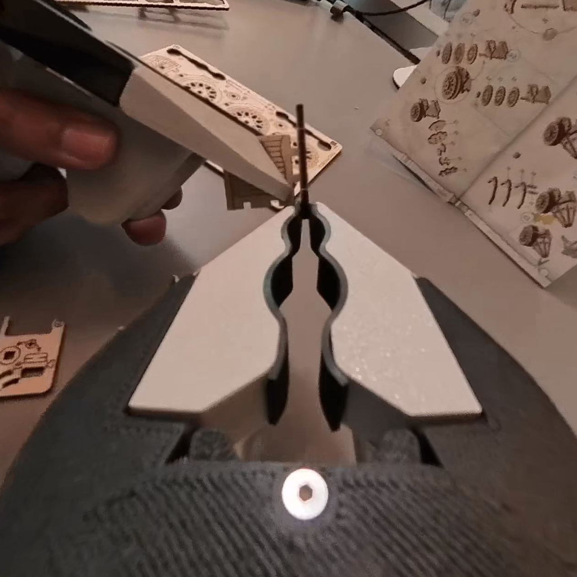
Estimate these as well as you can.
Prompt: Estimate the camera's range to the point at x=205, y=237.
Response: It's 0.21 m away.

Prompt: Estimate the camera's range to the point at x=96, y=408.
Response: It's 0.07 m away.

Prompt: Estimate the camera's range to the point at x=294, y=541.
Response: It's 0.05 m away.

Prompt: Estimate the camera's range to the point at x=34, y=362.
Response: It's 0.16 m away.

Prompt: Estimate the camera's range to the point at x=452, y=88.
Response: It's 0.24 m away.

